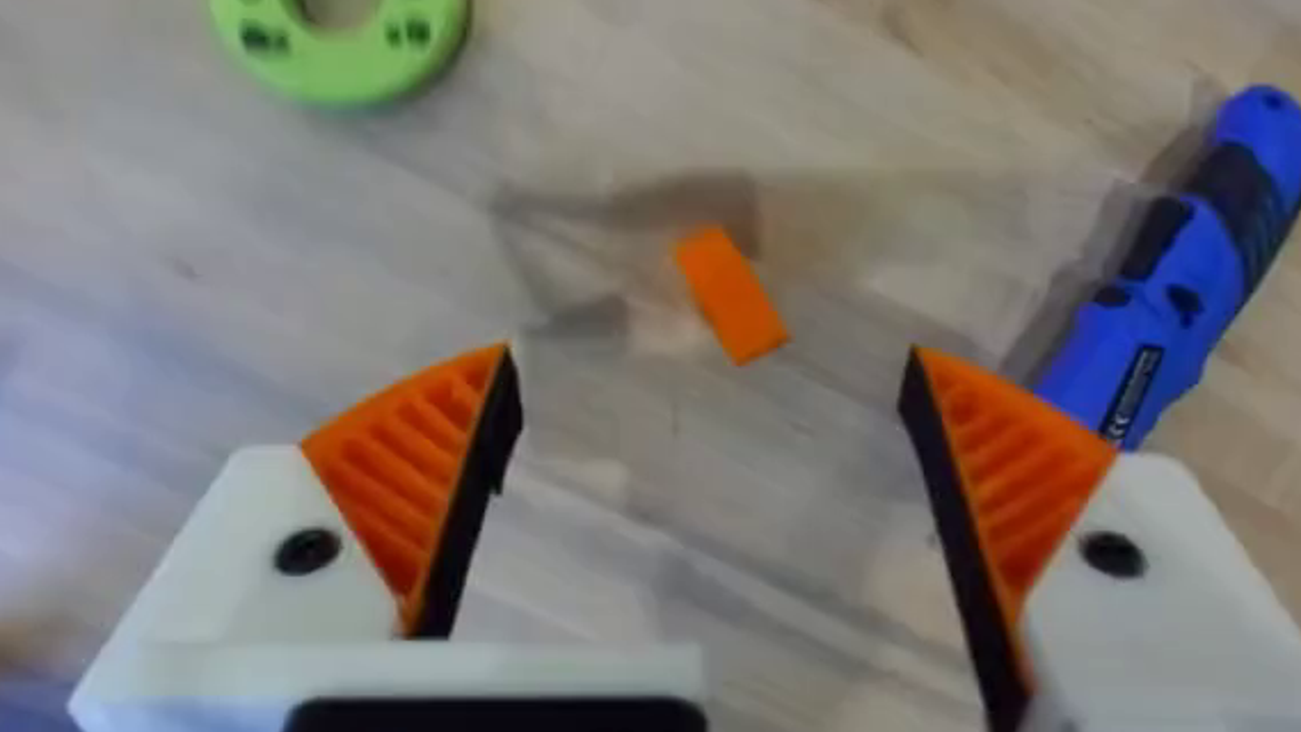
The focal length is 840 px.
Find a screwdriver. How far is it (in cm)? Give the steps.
Location: (1183, 259)
Endpoints: (1139, 228), (1244, 302)
Size in the image = sqrt((1244 - 1139)**2 + (302 - 228)**2) = 128 px
Real size ~ 4.9 cm
Depth = focal length * real size / size in the image = 840 * 4.9 / 128 = 32.2 cm
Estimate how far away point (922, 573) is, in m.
0.373
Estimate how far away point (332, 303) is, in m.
0.334
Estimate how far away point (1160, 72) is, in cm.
35.1
